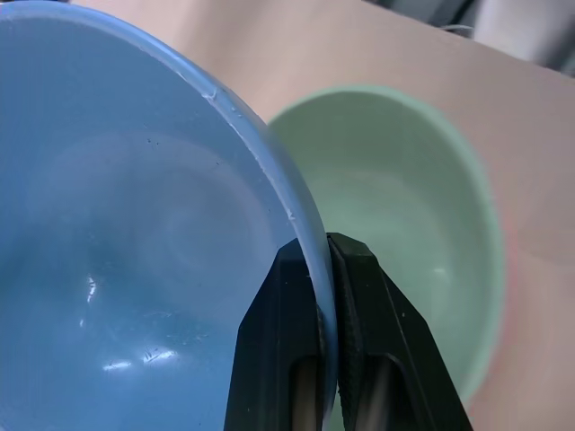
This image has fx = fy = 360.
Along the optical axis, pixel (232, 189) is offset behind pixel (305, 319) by fifty-two millimetres.
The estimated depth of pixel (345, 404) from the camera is sixty-seven millimetres.
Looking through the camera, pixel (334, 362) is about sixty-nine millimetres away.
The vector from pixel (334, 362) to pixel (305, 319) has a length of fourteen millimetres.
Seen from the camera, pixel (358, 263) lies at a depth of seventy-two millimetres.
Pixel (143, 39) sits sixty-five millimetres from the camera.
